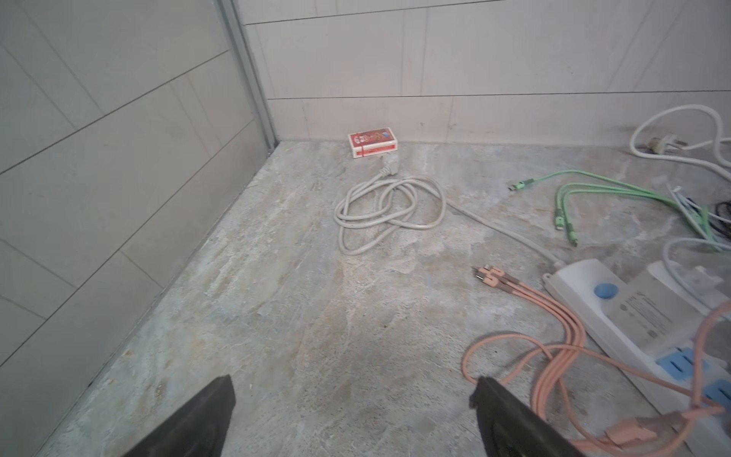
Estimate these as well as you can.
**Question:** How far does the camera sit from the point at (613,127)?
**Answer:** The point at (613,127) sits about 453 millimetres away.

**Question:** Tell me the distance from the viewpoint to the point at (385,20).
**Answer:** Around 430 millimetres.

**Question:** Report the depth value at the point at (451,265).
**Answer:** 322 millimetres, roughly.

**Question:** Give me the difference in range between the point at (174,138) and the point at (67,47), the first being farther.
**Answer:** About 126 millimetres.

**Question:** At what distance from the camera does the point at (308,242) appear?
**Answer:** Somewhere near 374 millimetres.

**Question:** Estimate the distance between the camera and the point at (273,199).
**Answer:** I'd say 449 millimetres.

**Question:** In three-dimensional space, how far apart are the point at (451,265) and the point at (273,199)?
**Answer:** approx 309 millimetres

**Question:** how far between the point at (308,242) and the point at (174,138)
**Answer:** Somewhere around 272 millimetres.

